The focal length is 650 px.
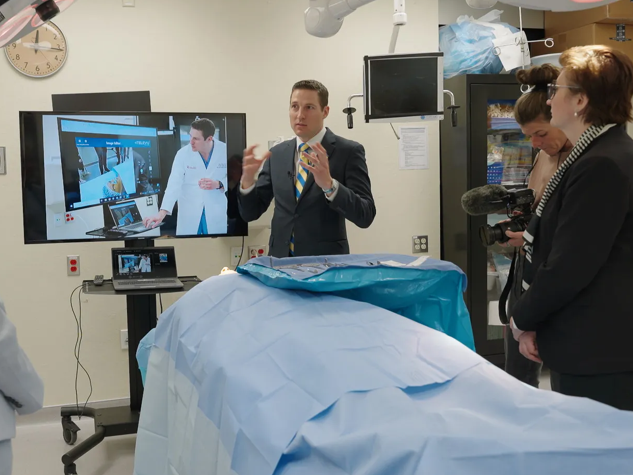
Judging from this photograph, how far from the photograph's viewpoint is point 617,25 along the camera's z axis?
13.2 feet

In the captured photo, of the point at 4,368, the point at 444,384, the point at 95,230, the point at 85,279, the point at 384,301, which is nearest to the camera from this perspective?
the point at 444,384

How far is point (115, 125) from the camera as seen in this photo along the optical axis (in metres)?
2.75

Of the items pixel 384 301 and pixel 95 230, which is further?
pixel 95 230

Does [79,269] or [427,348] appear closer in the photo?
[427,348]

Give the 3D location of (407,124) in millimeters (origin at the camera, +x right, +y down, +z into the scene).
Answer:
(532, -667, 3906)

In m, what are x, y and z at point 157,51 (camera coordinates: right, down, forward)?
(-0.85, -0.99, 3.40)

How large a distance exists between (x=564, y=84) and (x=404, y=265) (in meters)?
0.69

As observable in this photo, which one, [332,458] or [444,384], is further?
[444,384]

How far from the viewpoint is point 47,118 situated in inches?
105

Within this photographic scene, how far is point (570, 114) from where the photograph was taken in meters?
1.82

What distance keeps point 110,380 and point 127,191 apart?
3.99 feet

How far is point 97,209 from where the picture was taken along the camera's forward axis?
9.09 feet

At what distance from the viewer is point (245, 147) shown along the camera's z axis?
3.07 meters

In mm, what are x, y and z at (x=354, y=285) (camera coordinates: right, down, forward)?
(88, 111, 1535)

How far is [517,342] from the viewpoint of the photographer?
2.26 metres

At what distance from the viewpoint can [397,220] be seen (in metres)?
3.94

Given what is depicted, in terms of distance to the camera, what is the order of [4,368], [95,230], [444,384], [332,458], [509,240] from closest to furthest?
1. [332,458]
2. [444,384]
3. [4,368]
4. [509,240]
5. [95,230]

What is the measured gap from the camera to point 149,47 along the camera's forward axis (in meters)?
3.39

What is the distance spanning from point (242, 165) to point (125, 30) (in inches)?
42.9

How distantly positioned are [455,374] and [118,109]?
247 cm

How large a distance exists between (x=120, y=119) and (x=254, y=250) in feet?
3.85

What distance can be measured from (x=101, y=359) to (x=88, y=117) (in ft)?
4.60
